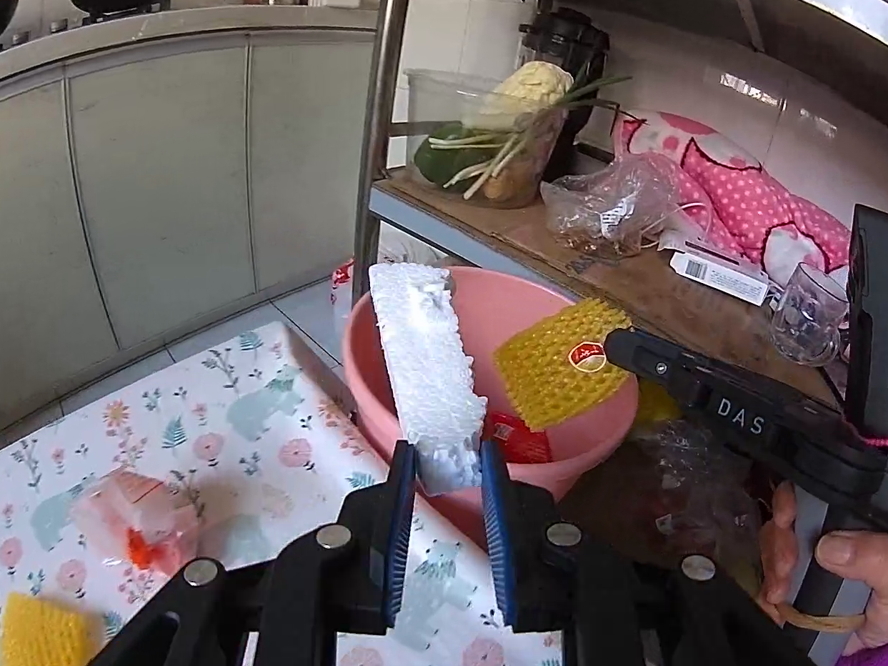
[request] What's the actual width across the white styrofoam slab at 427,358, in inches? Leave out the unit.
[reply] 1.1
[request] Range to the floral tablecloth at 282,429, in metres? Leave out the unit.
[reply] 0.278
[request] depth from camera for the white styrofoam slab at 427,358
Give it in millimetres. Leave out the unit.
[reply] 146
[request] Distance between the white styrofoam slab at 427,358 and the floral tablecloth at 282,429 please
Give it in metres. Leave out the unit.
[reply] 0.177
